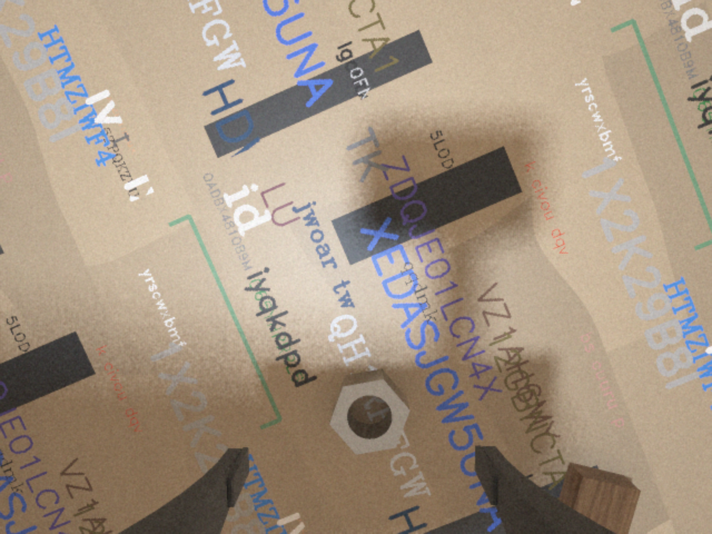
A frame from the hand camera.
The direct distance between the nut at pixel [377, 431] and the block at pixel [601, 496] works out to 106 mm.
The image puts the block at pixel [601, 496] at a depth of 212 mm.
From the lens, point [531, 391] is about 223 mm away.
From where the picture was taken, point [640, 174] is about 215 mm away.
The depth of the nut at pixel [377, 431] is 216 mm.
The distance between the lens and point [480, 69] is 213 mm.
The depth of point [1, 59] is 218 mm.
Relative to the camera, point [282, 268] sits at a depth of 222 mm.
